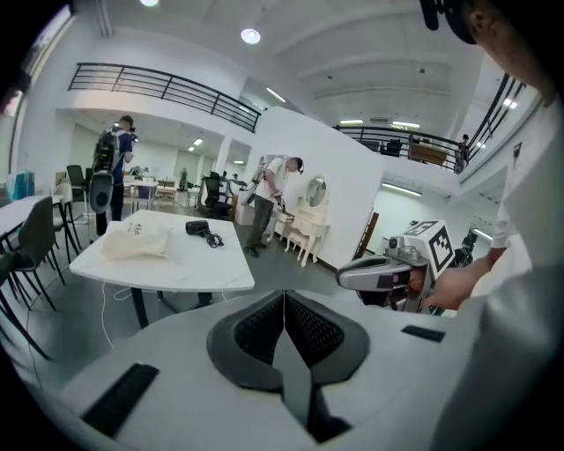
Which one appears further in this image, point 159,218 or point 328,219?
point 328,219

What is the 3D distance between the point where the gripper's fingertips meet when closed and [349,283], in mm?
101

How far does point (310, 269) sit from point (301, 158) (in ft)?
7.662

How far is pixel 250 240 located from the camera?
2.222 metres

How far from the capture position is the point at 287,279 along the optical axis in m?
1.756

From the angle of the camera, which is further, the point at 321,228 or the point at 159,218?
the point at 321,228

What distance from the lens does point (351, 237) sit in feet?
6.915

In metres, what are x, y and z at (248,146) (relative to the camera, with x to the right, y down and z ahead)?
(-1.262, -2.827, 4.309)

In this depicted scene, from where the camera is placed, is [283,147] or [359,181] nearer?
[359,181]

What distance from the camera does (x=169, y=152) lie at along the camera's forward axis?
4.790m

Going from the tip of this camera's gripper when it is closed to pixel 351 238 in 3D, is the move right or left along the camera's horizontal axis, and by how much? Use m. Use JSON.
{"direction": "right", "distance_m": 1.145}

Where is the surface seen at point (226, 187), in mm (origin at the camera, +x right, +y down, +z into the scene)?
(-1614, -1071, 3519)

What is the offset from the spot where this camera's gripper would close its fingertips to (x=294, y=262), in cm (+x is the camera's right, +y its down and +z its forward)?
(19.6, 60.1, 217.2)

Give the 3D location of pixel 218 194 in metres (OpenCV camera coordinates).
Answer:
(-1.597, -0.767, 3.084)

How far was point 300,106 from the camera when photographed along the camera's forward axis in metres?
4.898

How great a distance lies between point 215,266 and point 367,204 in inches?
88.79

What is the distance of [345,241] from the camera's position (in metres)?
2.172

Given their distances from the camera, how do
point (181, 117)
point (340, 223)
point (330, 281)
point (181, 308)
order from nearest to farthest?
1. point (181, 308)
2. point (330, 281)
3. point (340, 223)
4. point (181, 117)

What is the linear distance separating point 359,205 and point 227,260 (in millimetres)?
2169

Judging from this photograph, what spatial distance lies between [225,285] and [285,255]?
204.7 cm

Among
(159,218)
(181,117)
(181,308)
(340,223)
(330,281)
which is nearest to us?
(159,218)

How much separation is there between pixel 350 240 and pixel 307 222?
31.26 inches

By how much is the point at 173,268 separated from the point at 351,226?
2321 mm

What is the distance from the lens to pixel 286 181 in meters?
3.050

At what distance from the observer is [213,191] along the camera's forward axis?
2964mm

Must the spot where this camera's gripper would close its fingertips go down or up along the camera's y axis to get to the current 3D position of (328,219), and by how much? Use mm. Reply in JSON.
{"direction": "up", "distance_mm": 149}

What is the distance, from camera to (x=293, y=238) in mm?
2435
